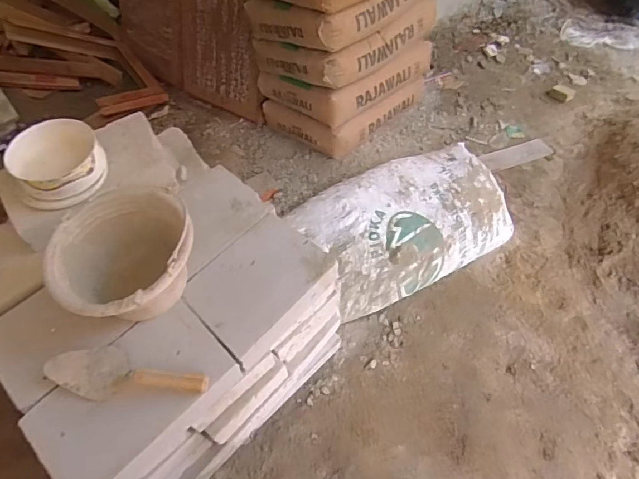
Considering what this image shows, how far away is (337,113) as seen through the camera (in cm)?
150.0

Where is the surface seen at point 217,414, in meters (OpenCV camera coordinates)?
(-0.204, 0.351, 0.882)

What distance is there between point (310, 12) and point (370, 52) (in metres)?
0.284

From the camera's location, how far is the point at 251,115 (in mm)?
1899

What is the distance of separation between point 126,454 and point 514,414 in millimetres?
969

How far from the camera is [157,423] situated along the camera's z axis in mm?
763

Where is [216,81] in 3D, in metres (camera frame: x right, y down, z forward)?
(-0.463, -0.714, 1.983)

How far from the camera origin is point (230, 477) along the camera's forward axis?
1.146 meters

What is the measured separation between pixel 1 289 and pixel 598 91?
2.538 metres

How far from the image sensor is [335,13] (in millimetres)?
1246

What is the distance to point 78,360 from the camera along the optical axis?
78.8cm

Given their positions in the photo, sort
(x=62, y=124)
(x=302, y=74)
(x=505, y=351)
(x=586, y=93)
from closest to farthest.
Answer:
(x=62, y=124) → (x=505, y=351) → (x=302, y=74) → (x=586, y=93)

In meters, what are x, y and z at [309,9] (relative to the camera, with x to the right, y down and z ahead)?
(-0.030, -0.660, 1.262)

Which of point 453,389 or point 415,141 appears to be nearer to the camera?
point 453,389

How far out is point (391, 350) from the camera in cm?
133.5

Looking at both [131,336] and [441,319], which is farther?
[441,319]

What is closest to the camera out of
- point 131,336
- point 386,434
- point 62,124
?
point 131,336

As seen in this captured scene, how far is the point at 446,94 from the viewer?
2142mm

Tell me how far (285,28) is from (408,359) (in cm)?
108.9

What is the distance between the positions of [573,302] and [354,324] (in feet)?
2.271

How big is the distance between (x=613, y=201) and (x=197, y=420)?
1.491 meters

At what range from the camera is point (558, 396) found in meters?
1.233

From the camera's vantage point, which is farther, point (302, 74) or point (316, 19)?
point (302, 74)
